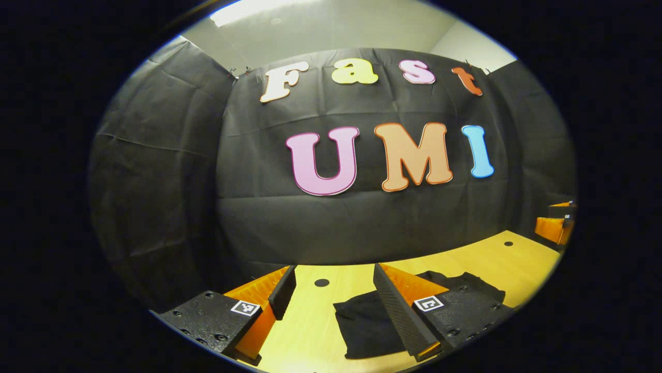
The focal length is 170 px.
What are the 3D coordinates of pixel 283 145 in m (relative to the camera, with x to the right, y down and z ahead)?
(-0.197, -0.204, 0.641)

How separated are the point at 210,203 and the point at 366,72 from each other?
1.04 m

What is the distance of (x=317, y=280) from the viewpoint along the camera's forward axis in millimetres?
499

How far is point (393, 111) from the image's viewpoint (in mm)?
572

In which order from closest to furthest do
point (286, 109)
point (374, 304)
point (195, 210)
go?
point (374, 304), point (195, 210), point (286, 109)

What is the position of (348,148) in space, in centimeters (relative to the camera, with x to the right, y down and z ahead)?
(6.4, -16.9, 59.0)

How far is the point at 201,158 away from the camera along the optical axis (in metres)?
0.57

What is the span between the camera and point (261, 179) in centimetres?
63.9

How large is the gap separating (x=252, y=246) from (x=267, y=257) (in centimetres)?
9.0

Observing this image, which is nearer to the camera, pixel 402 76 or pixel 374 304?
pixel 374 304

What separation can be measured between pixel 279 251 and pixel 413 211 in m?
0.58

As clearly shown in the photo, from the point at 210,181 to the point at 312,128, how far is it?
21.93 inches

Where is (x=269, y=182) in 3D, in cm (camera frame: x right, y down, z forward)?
(-25.1, -2.7, 63.2)

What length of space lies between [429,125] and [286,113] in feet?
2.05

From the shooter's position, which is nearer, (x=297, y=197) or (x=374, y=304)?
(x=374, y=304)

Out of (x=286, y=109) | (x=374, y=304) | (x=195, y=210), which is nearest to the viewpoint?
(x=374, y=304)

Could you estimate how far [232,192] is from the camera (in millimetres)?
653

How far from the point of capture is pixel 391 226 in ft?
1.89

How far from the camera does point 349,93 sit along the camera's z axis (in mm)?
609

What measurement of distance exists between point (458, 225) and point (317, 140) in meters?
0.74

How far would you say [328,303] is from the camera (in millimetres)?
360

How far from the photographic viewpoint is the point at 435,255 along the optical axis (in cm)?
52.7
